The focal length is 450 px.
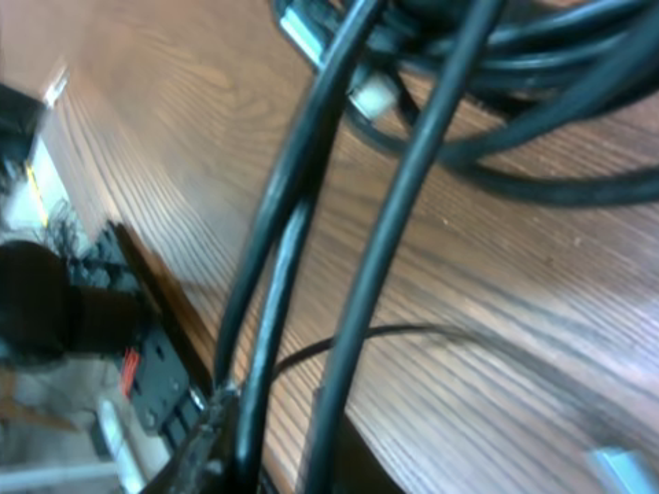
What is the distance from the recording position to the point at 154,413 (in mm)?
355

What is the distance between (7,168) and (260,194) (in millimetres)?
3771

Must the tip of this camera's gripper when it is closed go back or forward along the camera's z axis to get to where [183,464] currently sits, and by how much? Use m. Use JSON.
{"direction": "back", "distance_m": 0.034}

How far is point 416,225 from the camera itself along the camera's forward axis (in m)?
0.285

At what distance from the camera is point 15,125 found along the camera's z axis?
3.121m

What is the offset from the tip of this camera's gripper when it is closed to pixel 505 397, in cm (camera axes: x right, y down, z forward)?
(9.8, 4.2, 14.1)

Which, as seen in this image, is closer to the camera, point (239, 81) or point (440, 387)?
point (440, 387)

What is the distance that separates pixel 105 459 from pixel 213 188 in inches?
72.62

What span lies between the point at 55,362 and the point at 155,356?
0.077 meters

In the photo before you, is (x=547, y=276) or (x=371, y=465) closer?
(x=371, y=465)

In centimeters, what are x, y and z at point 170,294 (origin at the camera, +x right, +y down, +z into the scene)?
(-15.4, 4.6, 41.8)

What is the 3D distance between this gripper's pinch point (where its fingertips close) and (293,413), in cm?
22.7

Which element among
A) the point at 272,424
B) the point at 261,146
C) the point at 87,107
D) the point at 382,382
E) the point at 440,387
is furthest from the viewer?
the point at 87,107

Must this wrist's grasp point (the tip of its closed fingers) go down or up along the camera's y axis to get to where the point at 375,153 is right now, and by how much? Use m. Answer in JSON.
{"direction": "up", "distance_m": 0.100}

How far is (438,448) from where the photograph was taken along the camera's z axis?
248 millimetres

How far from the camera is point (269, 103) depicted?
39.6cm

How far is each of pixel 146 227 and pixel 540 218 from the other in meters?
0.384

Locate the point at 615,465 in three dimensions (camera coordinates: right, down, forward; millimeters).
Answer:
(123, 95, 205)

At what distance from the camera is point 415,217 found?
288 millimetres

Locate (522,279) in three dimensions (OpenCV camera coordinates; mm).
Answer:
(100, 17, 244)

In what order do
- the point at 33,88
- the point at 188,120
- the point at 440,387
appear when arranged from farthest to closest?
the point at 33,88, the point at 188,120, the point at 440,387

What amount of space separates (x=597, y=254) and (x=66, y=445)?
7.761 ft

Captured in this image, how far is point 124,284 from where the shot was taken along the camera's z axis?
16.16 inches

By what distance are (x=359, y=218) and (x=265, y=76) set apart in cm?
18.6

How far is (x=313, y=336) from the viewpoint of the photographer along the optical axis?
1.021 feet

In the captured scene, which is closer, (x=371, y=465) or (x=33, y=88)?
(x=371, y=465)

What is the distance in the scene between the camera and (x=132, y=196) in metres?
0.504
